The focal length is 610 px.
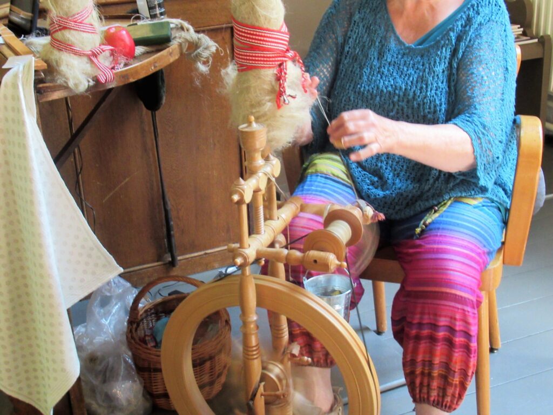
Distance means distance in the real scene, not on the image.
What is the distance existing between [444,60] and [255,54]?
1.72ft

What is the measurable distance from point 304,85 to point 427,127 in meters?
0.24

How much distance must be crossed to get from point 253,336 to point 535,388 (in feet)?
3.06

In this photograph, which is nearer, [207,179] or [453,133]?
[453,133]

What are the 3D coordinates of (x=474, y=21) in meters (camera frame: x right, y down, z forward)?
(0.41, -0.38, 1.26)

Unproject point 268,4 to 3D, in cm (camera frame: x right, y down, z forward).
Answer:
(-1, -30, 89)

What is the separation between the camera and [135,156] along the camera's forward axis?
1975 mm

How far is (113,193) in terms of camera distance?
199cm

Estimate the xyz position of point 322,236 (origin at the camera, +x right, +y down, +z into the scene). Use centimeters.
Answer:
(7, 4, 94)

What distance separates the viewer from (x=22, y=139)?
40.5 inches

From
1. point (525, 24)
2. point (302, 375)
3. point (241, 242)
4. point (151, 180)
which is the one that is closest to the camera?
point (241, 242)

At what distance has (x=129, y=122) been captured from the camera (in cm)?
193

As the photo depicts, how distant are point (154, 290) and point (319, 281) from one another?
1.08 m

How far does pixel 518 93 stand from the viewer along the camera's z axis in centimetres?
289

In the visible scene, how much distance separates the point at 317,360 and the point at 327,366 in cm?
3

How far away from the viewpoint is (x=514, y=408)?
1.50 m

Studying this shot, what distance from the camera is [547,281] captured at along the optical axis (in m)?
2.02

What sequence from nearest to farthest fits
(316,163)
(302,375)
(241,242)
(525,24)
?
(241,242) < (302,375) < (316,163) < (525,24)

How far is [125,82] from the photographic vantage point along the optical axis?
46.6 inches

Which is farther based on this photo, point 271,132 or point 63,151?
point 63,151

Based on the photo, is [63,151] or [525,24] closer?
[63,151]

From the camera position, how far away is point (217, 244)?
2.18m

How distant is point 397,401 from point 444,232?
553mm
